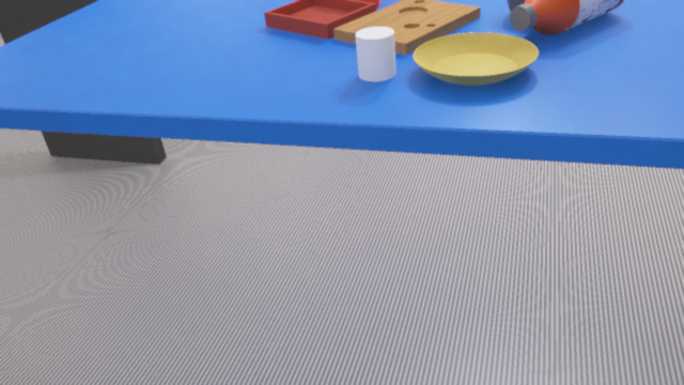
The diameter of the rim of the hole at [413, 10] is 41 mm.
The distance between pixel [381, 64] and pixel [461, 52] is 115 mm.
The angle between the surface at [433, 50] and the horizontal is 41 deg.
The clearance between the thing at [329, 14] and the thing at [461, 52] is 162 mm.
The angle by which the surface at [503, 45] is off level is 40 deg.
